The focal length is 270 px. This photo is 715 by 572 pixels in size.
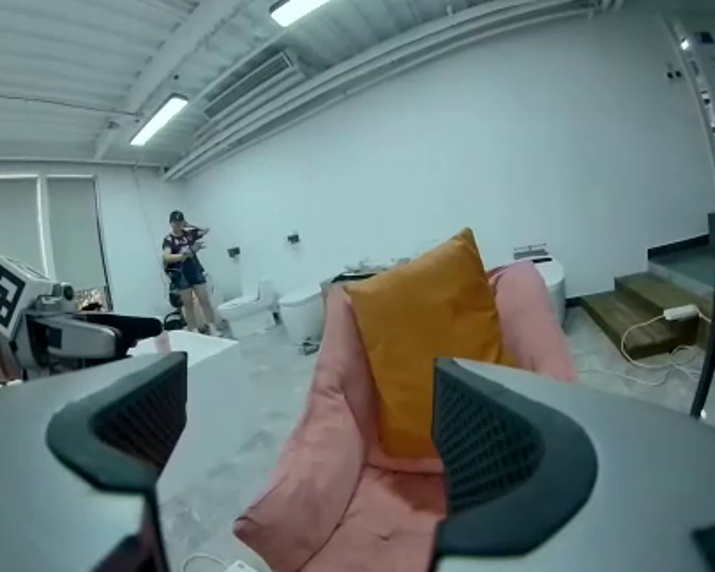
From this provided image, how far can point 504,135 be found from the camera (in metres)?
2.018

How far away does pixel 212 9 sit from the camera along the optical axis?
100.9 centimetres

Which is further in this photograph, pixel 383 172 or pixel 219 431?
pixel 383 172

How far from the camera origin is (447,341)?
0.616m

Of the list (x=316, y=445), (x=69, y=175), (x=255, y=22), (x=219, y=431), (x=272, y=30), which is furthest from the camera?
(x=69, y=175)

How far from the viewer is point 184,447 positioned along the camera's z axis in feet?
3.306

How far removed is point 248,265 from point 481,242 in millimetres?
2917

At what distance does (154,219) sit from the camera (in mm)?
3324

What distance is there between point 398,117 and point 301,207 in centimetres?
147.1

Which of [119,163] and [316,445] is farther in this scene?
[119,163]

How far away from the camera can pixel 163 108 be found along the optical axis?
1.725 metres

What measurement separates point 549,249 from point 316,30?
2.813 m

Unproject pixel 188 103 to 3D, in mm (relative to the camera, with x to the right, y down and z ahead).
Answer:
(-1573, -1703, 1812)

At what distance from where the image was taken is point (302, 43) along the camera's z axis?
5.881ft

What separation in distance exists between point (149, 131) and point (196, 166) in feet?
4.916

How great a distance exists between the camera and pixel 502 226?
7.404 feet

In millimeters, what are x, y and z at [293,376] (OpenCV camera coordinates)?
(-473, 718, 2035)

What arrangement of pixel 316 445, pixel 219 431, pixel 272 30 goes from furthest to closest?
pixel 272 30 → pixel 219 431 → pixel 316 445

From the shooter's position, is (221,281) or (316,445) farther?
(221,281)

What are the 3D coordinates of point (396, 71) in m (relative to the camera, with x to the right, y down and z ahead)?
(0.461, -2.022, 2.084)

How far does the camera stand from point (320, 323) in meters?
2.577

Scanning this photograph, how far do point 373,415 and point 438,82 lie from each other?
2.716 metres

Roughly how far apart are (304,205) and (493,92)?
2272 mm
